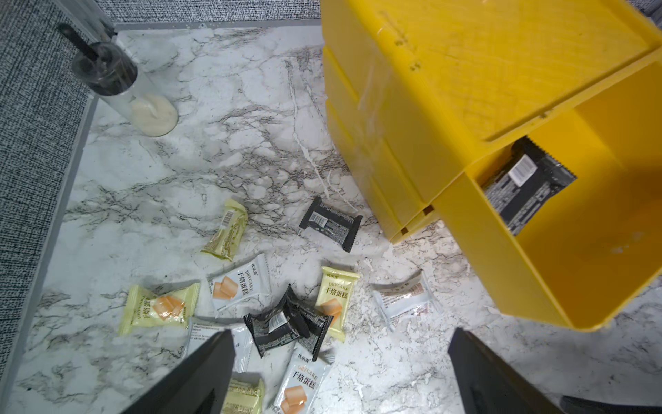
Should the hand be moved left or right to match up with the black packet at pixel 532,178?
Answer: I'd say right.
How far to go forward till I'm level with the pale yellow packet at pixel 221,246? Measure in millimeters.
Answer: 196 millimeters or so.
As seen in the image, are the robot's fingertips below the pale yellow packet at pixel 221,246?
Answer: Yes.
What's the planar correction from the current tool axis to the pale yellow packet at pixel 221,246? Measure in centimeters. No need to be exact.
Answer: You'd move 16 centimeters left and 9 centimeters down.
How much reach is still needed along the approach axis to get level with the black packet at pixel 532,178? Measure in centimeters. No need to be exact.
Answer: Around 12 centimeters forward.
